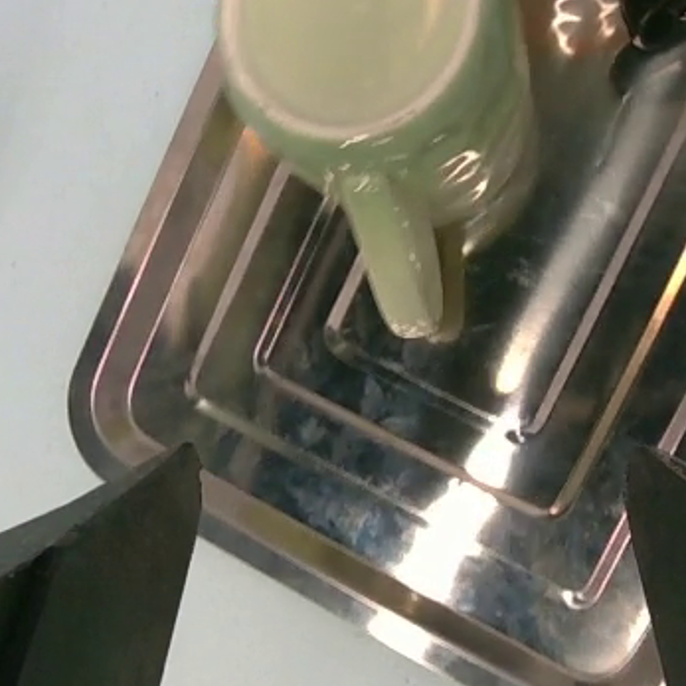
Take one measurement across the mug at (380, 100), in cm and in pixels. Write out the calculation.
True span ≈ 7.3 cm
Endpoints: (291, 165), (514, 5)
Span in pixels = √((514 − 291)² + (165 − 5)²) = 274 px
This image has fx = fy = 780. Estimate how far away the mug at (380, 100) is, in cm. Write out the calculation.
Distance = focal length × true span / span in pixels = 780 × 7.3 / 274 = 20.8 cm
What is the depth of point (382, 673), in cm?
29.0
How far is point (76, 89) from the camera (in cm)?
31.6
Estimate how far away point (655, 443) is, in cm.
26.9
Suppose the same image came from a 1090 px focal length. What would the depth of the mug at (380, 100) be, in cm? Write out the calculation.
Distance = focal length × true span / span in pixels = 1090 × 7.3 / 274 = 29.0 cm
